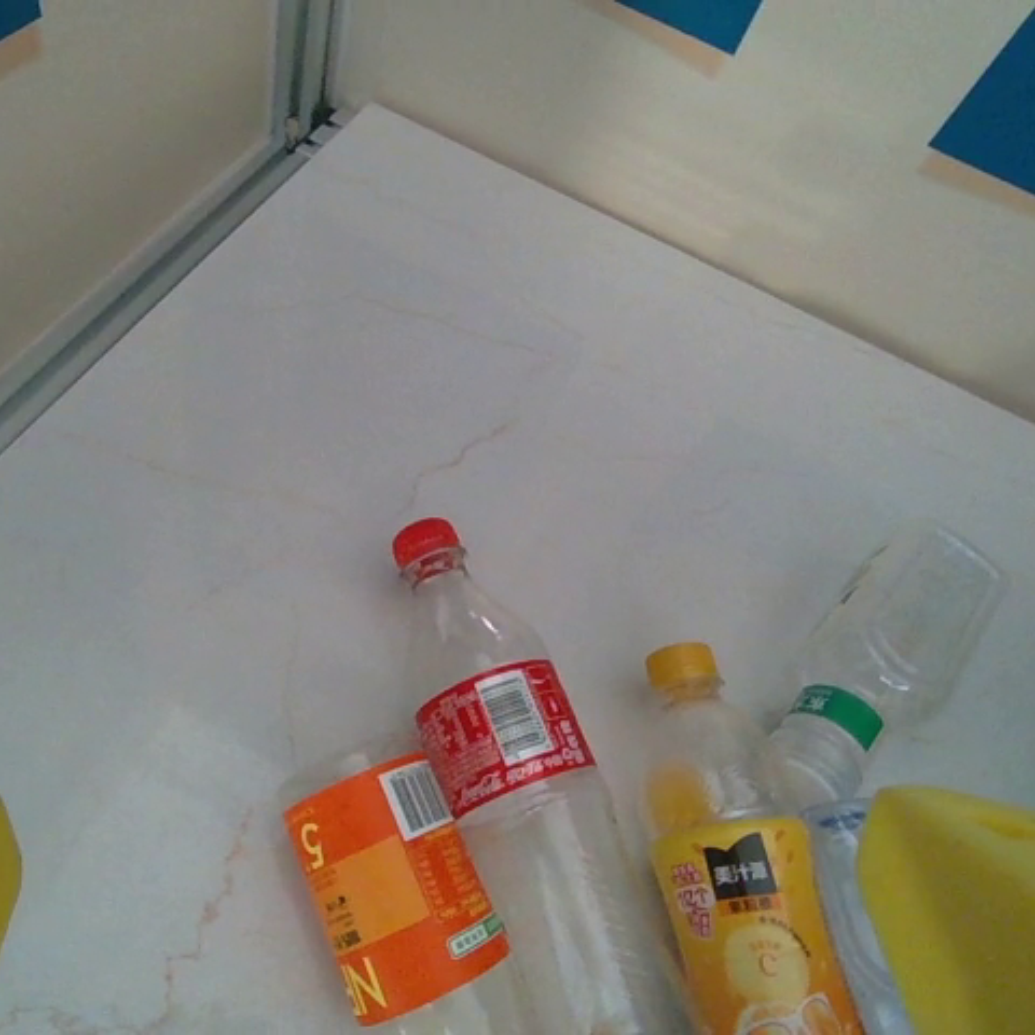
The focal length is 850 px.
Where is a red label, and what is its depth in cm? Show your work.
Pixel: (501, 732)
Endpoints: (478, 675), (522, 785)
Size in pixels = √((522 − 478)² + (785 − 675)²) = 118 px
True size ≈ 4.4 cm
Depth = focal length × true size / size in pixels = 850 × 4.4 / 118 = 31.7 cm
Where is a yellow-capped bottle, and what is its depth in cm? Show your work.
Pixel: (732, 857)
Endpoints: (656, 870), (805, 828)
Size in pixels = √((805 − 656)² + (870 − 828)²) = 155 px
True size ≈ 5.9 cm
Depth = focal length × true size / size in pixels = 850 × 5.9 / 155 = 32.4 cm
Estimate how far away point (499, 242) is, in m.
0.56
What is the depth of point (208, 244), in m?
0.52
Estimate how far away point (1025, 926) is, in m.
0.07
